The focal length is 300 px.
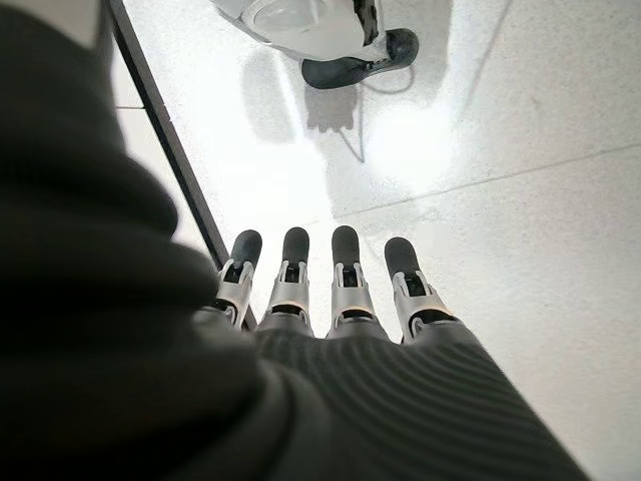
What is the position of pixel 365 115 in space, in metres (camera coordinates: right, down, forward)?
(0.118, -0.216, 0.508)

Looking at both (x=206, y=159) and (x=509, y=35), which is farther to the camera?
(x=206, y=159)

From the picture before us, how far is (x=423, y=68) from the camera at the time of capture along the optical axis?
1.536 ft

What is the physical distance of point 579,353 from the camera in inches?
22.08

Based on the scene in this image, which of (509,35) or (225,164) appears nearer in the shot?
(509,35)

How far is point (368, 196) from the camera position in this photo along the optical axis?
0.554 m

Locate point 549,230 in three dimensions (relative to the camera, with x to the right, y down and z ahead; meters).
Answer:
(0.428, -0.019, 0.502)

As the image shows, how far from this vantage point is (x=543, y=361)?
22.95 inches

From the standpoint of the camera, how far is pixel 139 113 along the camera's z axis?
52.9cm

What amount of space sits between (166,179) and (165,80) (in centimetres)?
18.6

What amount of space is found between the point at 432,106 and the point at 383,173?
12.6 centimetres

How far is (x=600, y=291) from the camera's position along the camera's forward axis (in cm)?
51.5

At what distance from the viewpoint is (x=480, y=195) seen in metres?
0.509

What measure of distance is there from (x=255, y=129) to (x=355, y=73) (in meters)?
0.197

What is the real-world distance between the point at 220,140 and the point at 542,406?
855 millimetres

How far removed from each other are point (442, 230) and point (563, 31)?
1.074 feet

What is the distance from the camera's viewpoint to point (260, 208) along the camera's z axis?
0.616 m

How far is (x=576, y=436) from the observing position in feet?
2.031

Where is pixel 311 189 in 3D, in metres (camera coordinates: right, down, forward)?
(0.032, -0.102, 0.575)

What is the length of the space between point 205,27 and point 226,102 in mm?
121
